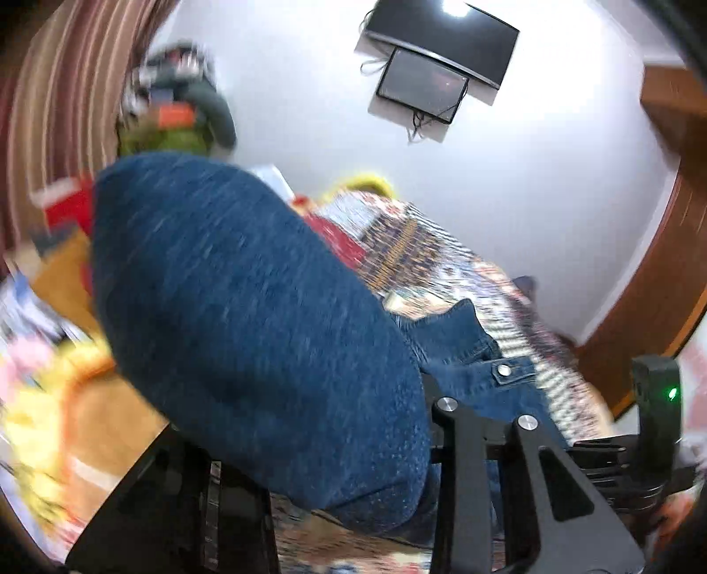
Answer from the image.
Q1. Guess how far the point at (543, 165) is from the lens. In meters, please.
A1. approx. 1.181 m

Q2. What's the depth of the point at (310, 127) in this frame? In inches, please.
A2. approx. 51.0 in

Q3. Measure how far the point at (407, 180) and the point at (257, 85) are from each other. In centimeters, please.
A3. approx. 103.9 cm

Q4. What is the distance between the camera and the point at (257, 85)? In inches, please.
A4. approx. 45.9 in

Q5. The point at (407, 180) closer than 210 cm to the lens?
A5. yep

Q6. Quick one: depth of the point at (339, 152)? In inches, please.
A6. approx. 53.4 in

